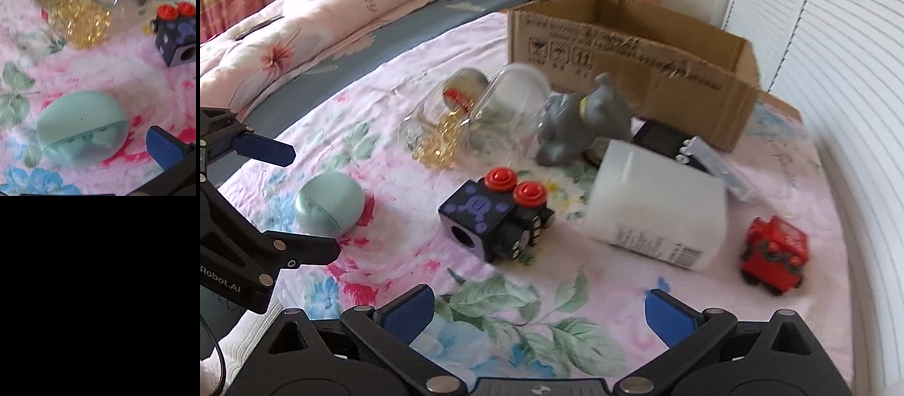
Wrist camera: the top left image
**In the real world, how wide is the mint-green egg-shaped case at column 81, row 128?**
Around 0.056 meters

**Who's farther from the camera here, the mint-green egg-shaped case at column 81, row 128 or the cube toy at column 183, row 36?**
The cube toy

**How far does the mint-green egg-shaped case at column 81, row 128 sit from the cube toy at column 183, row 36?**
Around 0.109 meters

